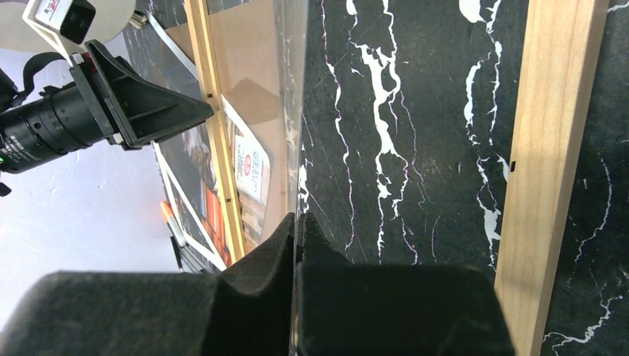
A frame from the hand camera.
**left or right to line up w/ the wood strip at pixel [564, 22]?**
Right

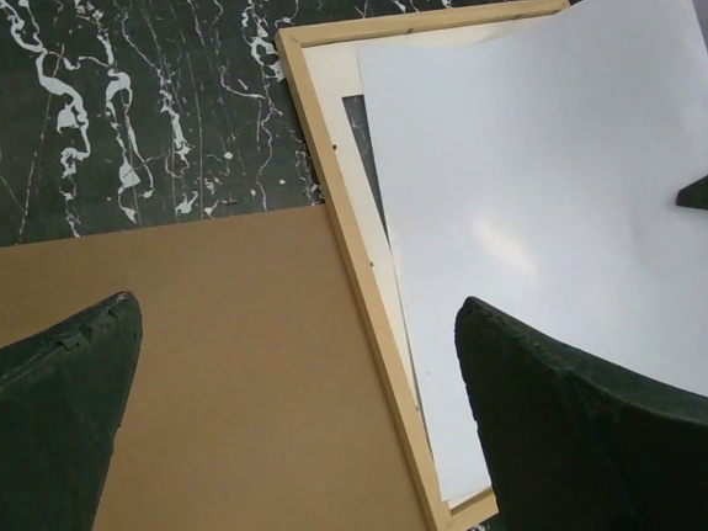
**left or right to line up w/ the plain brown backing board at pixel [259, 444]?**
Left

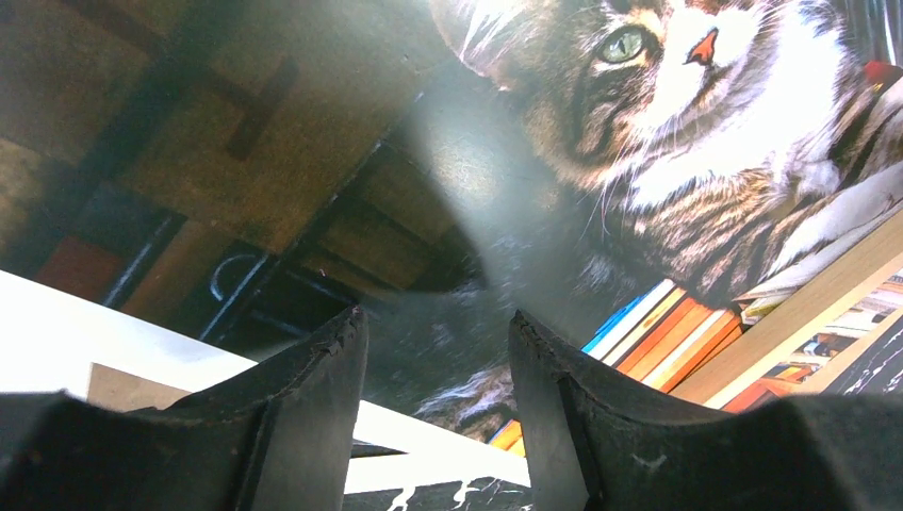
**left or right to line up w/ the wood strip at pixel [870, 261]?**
Right

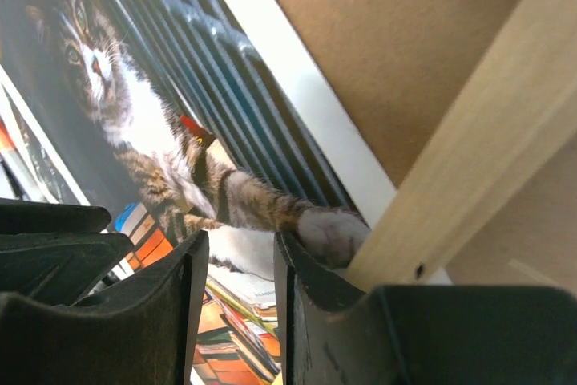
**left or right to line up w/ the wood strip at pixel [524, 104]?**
Right

